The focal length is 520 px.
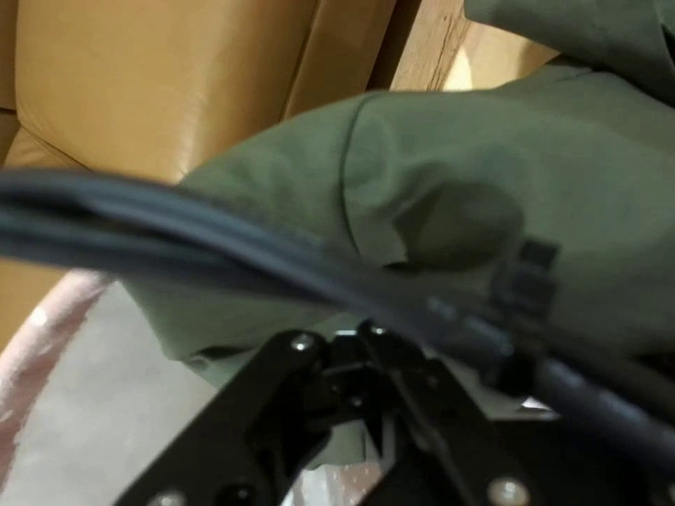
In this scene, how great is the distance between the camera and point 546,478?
0.079 m

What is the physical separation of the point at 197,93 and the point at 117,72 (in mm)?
153

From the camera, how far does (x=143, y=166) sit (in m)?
0.775

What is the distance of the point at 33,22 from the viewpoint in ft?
2.910

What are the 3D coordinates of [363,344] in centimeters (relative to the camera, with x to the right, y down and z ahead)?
(0.6, 2.1, 12.1)

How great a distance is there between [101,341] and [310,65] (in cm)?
68.9

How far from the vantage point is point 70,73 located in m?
0.845

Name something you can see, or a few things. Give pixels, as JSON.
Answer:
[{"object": "cloth", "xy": [578, 190]}]

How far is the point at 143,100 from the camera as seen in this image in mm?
760

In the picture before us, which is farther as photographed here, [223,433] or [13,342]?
[13,342]

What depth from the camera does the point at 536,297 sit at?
0.112 m

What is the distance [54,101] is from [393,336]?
93.1 cm

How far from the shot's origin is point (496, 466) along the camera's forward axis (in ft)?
0.235

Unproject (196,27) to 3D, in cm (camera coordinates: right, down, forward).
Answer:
(-18.3, -29.6, 69.7)

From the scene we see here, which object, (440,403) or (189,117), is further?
(189,117)

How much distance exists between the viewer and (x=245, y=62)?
713mm

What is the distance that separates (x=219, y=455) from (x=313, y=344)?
0.037 metres

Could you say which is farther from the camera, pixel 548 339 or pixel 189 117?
pixel 189 117
